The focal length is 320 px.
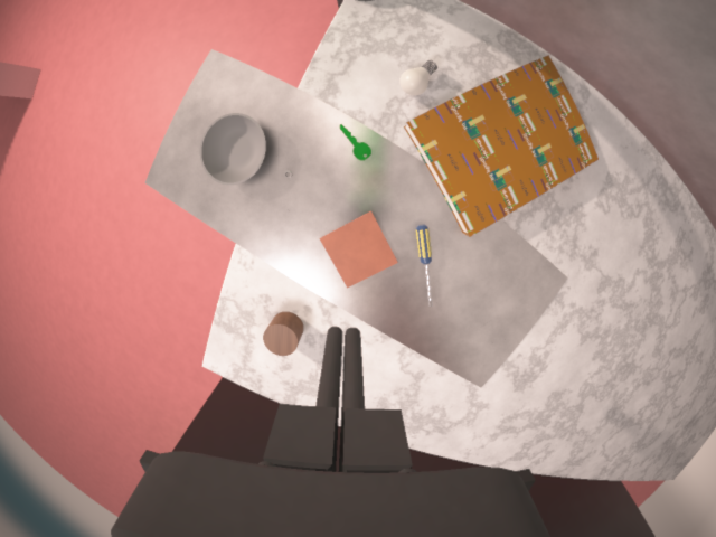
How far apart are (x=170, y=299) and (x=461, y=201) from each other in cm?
145.2

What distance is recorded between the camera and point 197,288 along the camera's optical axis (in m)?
1.332

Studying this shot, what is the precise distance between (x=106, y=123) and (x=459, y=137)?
1.679 metres

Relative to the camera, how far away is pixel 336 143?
15.14 inches

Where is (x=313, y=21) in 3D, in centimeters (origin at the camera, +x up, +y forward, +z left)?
(99.9, 100.4, 17.1)

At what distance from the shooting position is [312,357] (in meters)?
0.471

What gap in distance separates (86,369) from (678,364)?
2.911 m

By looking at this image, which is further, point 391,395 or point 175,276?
point 175,276

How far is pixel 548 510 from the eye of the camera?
2.222 ft

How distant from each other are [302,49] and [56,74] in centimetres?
161.4

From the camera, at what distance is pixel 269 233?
1.376 ft

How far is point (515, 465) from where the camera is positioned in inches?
21.20

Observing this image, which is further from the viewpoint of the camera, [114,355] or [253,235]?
[114,355]

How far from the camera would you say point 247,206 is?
0.410m

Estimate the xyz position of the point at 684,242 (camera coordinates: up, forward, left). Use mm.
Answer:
(52, 392, -652)

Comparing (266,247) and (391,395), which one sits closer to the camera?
(266,247)

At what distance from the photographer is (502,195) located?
14.25 inches
